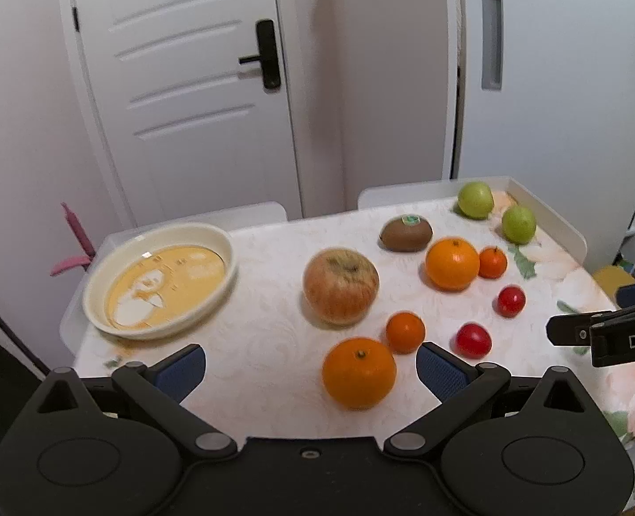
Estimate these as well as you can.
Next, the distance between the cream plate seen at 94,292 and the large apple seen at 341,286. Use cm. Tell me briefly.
Straight-line distance, the cream plate seen at 94,292 to the large apple seen at 341,286: 29.7 centimeters.
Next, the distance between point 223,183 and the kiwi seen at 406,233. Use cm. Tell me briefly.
Straight-line distance, point 223,183 to the kiwi seen at 406,233: 107.3 centimeters.
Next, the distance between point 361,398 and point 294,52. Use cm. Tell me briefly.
Straight-line distance, point 361,398 to point 294,52: 117.6 centimeters.
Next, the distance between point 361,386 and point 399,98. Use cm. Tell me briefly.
Straight-line distance, point 361,386 to point 399,98: 62.5 centimeters.
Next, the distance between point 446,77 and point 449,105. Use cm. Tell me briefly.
Straight-line distance, point 446,77 to point 449,105: 4.8 centimeters.
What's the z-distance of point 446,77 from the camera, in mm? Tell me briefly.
The depth of point 446,77 is 444 millimeters.
